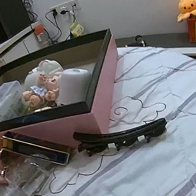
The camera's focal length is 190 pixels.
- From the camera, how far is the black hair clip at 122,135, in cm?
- 18.2 centimetres
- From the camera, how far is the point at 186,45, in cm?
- 103.9 centimetres
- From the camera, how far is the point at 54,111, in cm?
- 18.5 centimetres
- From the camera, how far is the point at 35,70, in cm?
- 33.1 centimetres
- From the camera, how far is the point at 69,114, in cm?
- 18.3 centimetres
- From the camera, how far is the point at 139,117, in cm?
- 21.4 centimetres
